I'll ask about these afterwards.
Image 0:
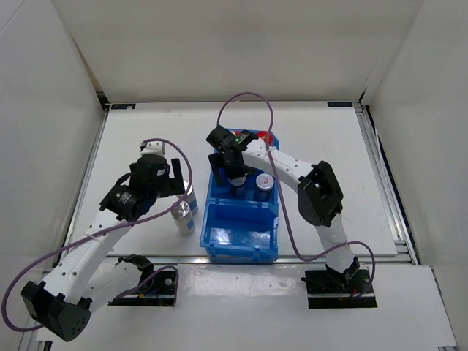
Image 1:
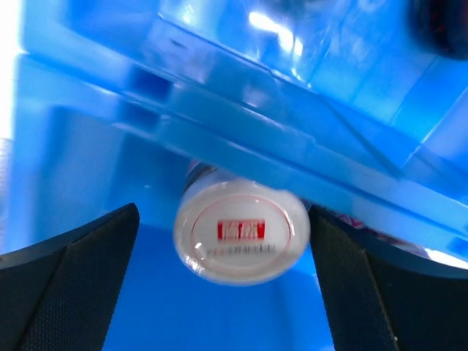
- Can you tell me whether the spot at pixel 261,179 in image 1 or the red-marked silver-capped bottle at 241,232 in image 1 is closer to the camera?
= spot at pixel 261,179 in image 1
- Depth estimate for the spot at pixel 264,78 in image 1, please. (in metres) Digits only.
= 0.153
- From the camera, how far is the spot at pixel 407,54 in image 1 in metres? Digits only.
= 0.179
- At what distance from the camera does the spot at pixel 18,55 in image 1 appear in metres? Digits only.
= 0.076
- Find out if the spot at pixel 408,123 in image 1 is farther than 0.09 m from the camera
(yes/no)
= Yes.
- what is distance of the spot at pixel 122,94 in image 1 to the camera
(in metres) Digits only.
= 0.082
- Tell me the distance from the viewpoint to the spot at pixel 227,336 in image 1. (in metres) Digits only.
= 0.193
